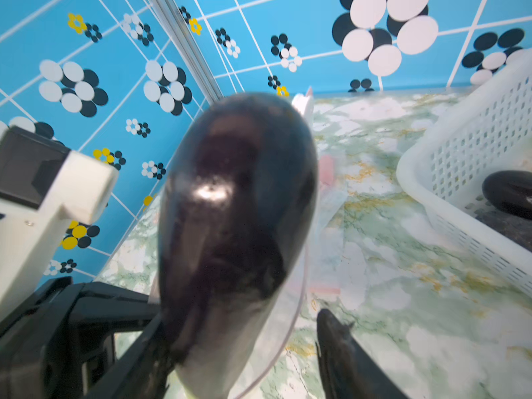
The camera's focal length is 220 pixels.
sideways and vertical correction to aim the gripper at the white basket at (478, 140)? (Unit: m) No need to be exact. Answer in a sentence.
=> Move 0.27 meters right and 0.03 meters up to align with the white basket.
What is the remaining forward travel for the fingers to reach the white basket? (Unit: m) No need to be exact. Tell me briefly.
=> Something like 0.19 meters.
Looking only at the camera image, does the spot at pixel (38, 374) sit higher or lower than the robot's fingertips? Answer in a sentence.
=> The spot at pixel (38, 374) is lower in the camera image.
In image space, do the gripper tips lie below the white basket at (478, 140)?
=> Yes.
